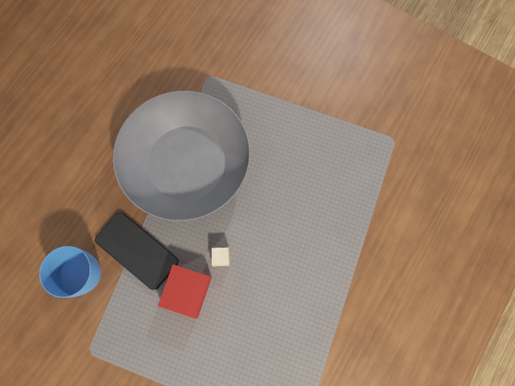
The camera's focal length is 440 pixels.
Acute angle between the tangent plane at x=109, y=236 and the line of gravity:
90°
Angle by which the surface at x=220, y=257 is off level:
0°
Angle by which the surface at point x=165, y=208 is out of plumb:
44°
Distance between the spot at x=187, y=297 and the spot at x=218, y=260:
80 mm
